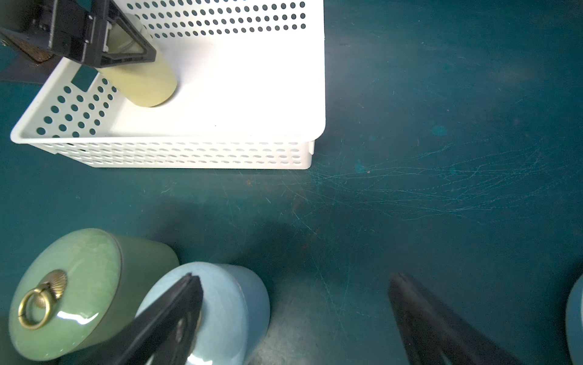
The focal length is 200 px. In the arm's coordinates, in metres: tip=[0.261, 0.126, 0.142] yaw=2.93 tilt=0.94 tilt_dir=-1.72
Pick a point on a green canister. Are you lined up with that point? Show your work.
Green canister: pixel (86, 284)
Spot straight below the gripper: (303, 289)
Gap right in the picture ≈ -0.156 m
Gap up in the picture ≈ 0.002 m
Picture right, in the arm's axes = (cos(yaw), sin(yaw)) = (cos(2.93), sin(2.93)) = (-0.978, 0.210)
Picture up, in the arm's axes = (-sin(yaw), cos(yaw)) = (-0.210, -0.978)
Move = gap right · picture right + gap up · picture up = -0.156 · (-0.978, 0.210) + 0.002 · (-0.210, -0.978) = (0.152, -0.035) m
Target = tip + move = (0.261, 0.126) + (0.152, -0.035) = (0.413, 0.091) m
Length of the move = √(0.152² + (-0.035)²) = 0.156 m
Lined up (within 0.02 m)? 0.156 ≥ 0.02, so no
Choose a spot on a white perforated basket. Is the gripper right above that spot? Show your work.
White perforated basket: pixel (243, 113)
Spot straight below the gripper: (303, 289)
Gap right in the picture ≈ -0.087 m
Gap up in the picture ≈ 0.225 m
Picture right, in the arm's axes = (cos(yaw), sin(yaw)) = (cos(2.93), sin(2.93)) = (-0.978, 0.210)
Picture up, in the arm's axes = (-sin(yaw), cos(yaw)) = (-0.210, -0.978)
Move = gap right · picture right + gap up · picture up = -0.087 · (-0.978, 0.210) + 0.225 · (-0.210, -0.978) = (0.038, -0.238) m
Target = tip + move = (0.261, 0.126) + (0.038, -0.238) = (0.299, -0.112) m
Length of the move = √(0.038² + (-0.238)²) = 0.241 m
Lined up (within 0.02 m)? 0.241 ≥ 0.02, so no
